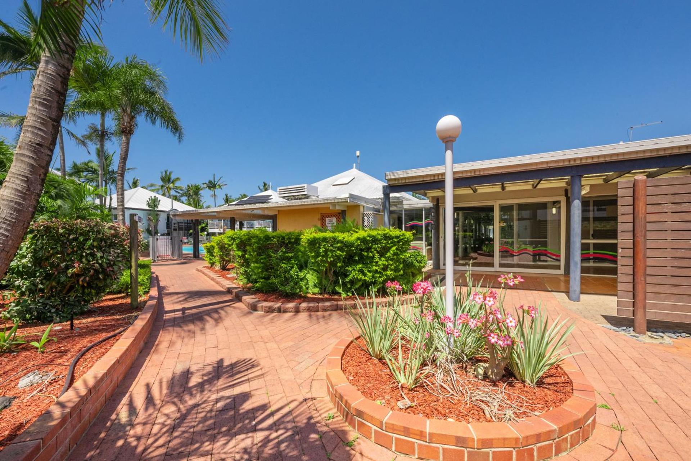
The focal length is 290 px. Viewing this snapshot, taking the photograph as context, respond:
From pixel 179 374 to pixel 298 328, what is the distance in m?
1.74

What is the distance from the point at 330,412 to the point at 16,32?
37.6 feet

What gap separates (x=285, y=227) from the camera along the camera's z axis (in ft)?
44.5

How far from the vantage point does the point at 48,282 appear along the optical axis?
445 centimetres

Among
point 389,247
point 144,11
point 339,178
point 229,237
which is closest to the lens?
point 144,11

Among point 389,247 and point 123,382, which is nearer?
point 123,382

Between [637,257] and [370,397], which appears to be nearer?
[370,397]

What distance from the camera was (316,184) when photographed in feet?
57.8

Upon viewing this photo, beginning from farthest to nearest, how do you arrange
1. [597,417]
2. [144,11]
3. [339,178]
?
[339,178]
[144,11]
[597,417]

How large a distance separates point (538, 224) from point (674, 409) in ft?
26.8

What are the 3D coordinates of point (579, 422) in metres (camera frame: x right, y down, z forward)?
(1.58, 1.29, 1.98)

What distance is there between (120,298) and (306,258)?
4.17 m

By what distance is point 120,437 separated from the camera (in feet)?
7.11

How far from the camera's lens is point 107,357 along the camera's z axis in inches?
116

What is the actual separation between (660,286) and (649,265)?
1.03 feet

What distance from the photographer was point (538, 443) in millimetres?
1836

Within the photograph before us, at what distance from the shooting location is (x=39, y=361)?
2982 mm

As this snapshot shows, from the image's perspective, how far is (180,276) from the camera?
1088 cm

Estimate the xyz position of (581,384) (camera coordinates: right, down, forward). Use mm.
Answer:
(1924, 1252, 2396)

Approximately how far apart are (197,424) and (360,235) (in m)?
4.00

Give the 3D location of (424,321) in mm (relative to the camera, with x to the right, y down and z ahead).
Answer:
(748, 854, 2771)

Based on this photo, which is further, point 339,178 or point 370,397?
point 339,178

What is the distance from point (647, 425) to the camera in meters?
2.22
